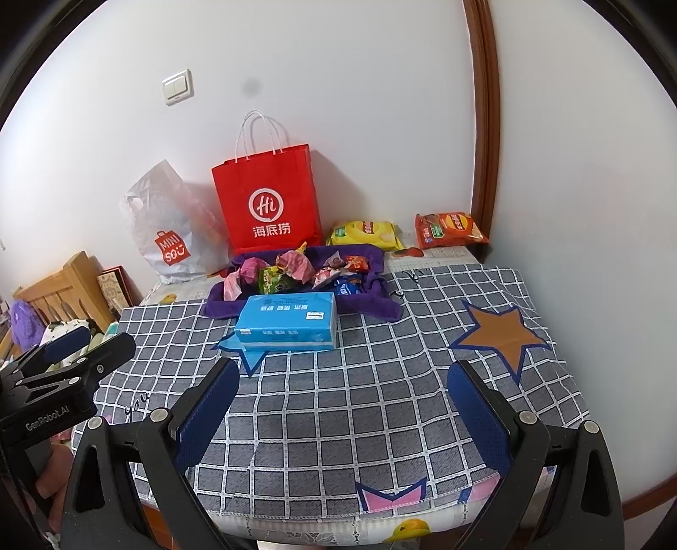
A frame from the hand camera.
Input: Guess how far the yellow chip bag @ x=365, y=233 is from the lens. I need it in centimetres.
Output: That's 63.7 cm.
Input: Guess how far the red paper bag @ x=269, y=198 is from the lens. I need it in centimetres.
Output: That's 55.1 cm.
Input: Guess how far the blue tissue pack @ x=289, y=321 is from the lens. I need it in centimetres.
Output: That's 37.7 cm.
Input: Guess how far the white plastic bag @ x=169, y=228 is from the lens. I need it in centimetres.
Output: That's 51.3 cm.
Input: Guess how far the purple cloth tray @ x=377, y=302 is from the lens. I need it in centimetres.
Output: That's 43.8 cm.
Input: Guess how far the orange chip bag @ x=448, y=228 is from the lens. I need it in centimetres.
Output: That's 63.7 cm.
